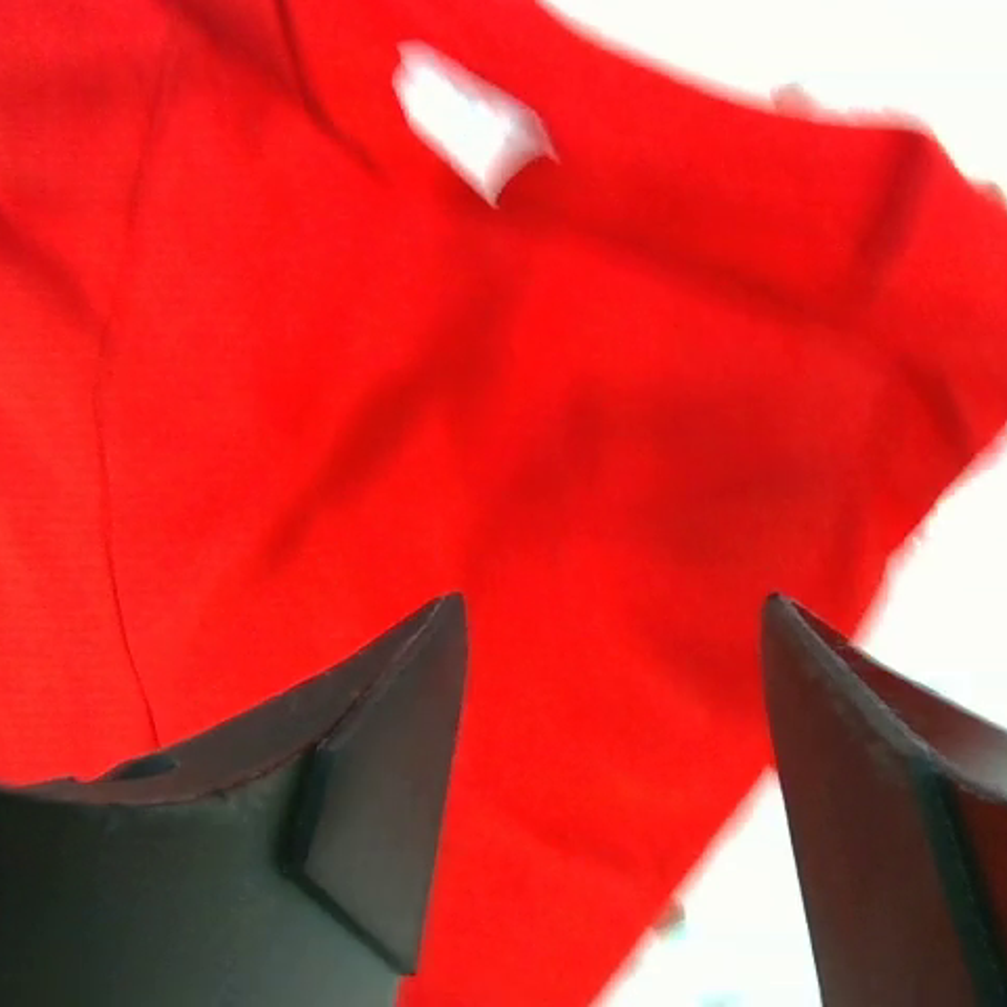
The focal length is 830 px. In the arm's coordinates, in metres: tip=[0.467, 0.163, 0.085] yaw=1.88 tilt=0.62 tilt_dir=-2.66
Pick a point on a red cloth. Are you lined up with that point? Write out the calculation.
Red cloth: pixel (269, 393)
Spot straight below the gripper: (645, 518)
Offset right in the picture ≈ -0.095 m
Offset up in the picture ≈ 0.032 m
Picture right, in the arm's axes = (cos(yaw), sin(yaw)) = (cos(1.88), sin(1.88)) = (-0.304, 0.953)
Picture up, in the arm's axes = (-sin(yaw), cos(yaw)) = (-0.953, -0.304)
Move = offset right · picture right + offset up · picture up = -0.095 · (-0.304, 0.953) + 0.032 · (-0.953, -0.304) = (-0.002, -0.100) m
New position = tip + move = (0.467, 0.163) + (-0.002, -0.100) = (0.465, 0.063) m
Length of the move = √((-0.002)² + (-0.100)²) = 0.100 m
Lined up (within 0.02 m)? 0.100 ≥ 0.02, so no
